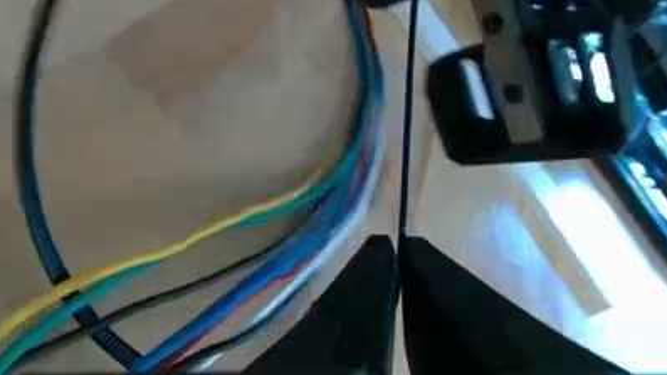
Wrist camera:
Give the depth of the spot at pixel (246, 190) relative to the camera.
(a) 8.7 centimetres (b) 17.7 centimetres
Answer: b
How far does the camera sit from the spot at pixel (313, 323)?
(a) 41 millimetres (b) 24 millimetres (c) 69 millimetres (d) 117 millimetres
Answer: c
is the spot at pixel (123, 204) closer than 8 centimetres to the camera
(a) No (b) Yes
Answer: a
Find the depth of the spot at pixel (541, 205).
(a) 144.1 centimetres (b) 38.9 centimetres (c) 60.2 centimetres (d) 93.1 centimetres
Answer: b
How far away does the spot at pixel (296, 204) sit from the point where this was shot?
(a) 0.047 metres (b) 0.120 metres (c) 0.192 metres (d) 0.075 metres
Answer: c
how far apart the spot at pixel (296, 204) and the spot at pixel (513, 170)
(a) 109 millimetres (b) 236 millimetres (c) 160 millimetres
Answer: b
